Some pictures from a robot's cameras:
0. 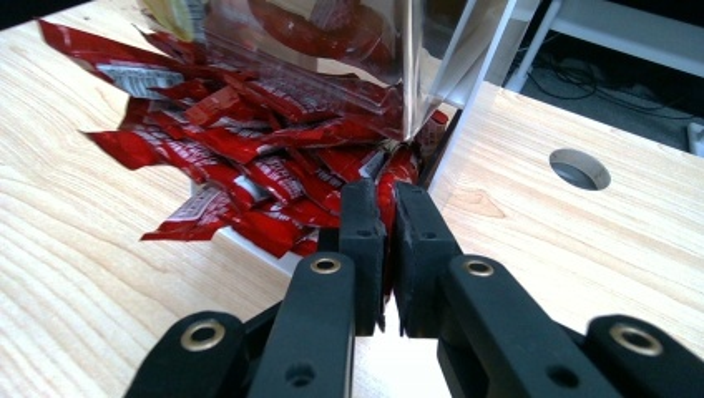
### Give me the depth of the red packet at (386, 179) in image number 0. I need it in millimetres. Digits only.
114

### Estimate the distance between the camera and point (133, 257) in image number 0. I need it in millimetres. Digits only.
213

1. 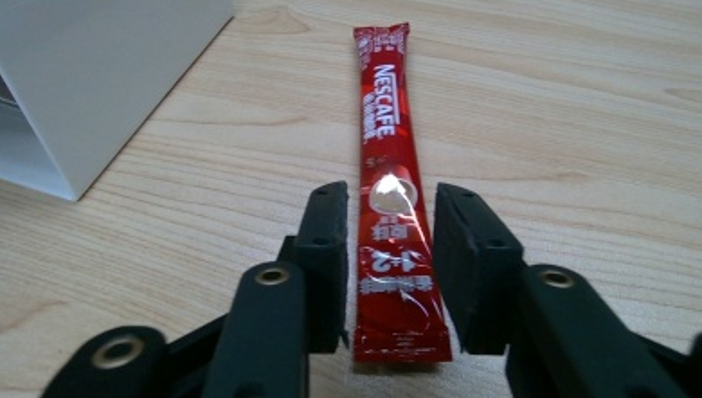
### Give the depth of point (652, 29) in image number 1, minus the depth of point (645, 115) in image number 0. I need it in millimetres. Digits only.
-1346

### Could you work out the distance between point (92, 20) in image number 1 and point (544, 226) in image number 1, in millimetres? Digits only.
169

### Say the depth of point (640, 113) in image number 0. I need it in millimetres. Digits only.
1558

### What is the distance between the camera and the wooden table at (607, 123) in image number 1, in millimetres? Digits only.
166

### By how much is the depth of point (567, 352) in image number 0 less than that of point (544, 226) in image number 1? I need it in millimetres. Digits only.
86

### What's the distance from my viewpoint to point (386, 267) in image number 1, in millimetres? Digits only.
121

